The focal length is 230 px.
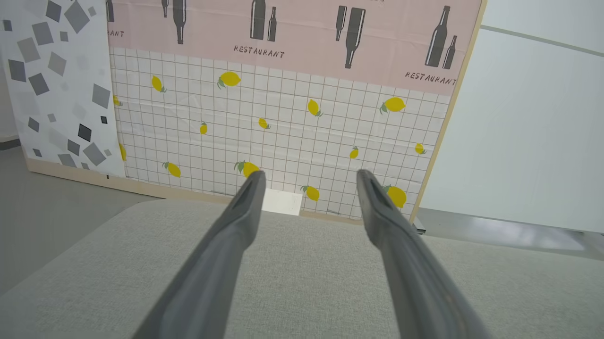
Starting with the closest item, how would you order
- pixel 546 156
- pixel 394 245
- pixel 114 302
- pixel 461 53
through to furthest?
pixel 394 245 < pixel 114 302 < pixel 461 53 < pixel 546 156

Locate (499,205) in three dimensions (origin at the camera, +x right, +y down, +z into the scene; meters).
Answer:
(0.977, 0.178, 1.118)

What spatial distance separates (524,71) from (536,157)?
0.401m

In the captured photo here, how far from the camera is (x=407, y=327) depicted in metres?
0.058

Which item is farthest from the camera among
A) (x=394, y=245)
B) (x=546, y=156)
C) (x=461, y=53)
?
(x=546, y=156)

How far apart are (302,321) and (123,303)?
0.196 meters

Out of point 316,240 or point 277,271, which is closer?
point 277,271

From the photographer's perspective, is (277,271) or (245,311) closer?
(245,311)

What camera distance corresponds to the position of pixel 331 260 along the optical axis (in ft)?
1.121

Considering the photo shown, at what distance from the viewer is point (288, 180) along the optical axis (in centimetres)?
96.2

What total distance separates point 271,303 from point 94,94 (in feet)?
3.691

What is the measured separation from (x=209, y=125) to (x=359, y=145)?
0.590 m

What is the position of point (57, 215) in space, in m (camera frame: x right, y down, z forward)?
(-0.995, 0.188, 0.891)

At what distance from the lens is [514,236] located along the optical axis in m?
1.162

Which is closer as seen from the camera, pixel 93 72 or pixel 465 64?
pixel 465 64

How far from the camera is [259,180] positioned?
0.332 feet

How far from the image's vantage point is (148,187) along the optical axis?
3.458 ft

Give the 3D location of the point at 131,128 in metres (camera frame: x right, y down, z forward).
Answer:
(-0.716, -0.173, 0.940)

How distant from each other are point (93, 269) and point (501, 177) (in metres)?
1.434

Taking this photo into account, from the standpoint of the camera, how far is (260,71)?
802 mm

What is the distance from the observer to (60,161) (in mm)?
1063

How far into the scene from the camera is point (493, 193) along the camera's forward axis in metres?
1.094

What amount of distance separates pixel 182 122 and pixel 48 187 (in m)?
0.802
